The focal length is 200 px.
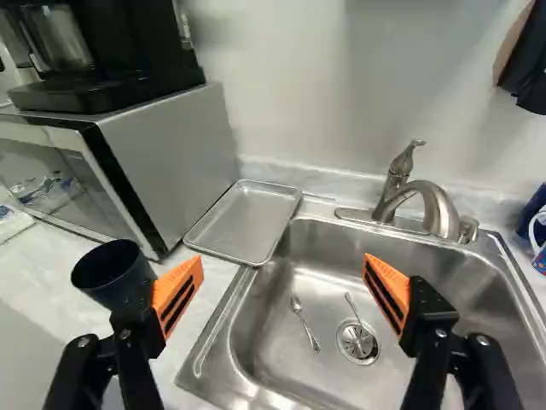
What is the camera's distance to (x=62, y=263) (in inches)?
19.72

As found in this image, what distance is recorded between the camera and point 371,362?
52.4 centimetres

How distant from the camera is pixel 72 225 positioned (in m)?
0.52

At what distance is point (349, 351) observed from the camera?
0.55 meters

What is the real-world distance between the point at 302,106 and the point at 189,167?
13.77 inches

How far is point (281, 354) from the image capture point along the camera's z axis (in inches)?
21.05

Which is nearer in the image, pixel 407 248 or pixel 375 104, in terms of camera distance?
pixel 375 104

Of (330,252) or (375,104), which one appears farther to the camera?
(330,252)

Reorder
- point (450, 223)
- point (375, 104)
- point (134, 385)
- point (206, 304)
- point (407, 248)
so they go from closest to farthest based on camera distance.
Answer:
point (134, 385)
point (450, 223)
point (206, 304)
point (375, 104)
point (407, 248)

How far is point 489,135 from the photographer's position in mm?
476

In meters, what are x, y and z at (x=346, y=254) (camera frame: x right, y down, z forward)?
(0.206, 0.127, 0.638)

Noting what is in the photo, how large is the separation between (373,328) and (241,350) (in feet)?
1.29

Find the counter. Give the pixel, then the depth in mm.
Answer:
[51, 255], 517 mm

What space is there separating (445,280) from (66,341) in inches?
34.84

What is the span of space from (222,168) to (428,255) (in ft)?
2.09

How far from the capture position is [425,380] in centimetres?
8.4

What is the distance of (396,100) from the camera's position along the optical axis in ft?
1.63

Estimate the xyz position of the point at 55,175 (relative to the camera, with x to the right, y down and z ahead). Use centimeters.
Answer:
(-43.5, -7.5, 38.2)
